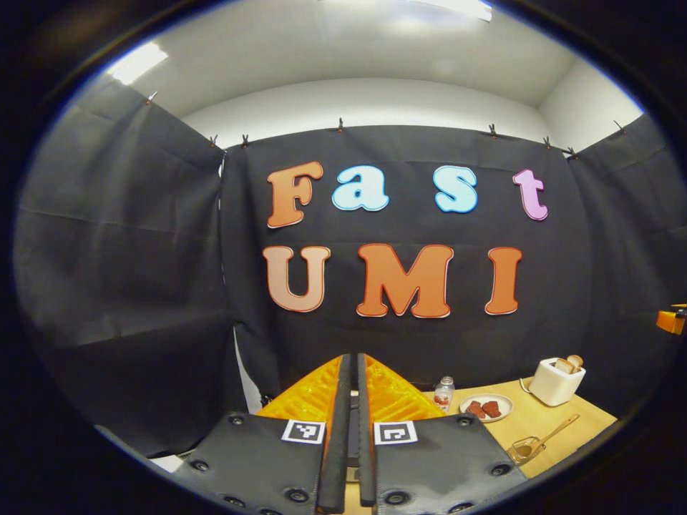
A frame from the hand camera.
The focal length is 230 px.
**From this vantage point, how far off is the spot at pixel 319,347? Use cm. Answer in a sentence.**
Looking through the camera, the spot at pixel 319,347 is about 91.4 cm away.

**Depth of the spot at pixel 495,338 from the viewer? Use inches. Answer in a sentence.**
The estimated depth of the spot at pixel 495,338 from the camera is 29.1 in.

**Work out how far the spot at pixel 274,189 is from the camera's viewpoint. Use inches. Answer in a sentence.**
The spot at pixel 274,189 is at a depth of 39.2 in.

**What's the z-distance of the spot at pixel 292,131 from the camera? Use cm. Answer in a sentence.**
The depth of the spot at pixel 292,131 is 103.0 cm.

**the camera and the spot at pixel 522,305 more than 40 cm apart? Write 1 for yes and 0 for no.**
1

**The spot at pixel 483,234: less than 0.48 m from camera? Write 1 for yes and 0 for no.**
0

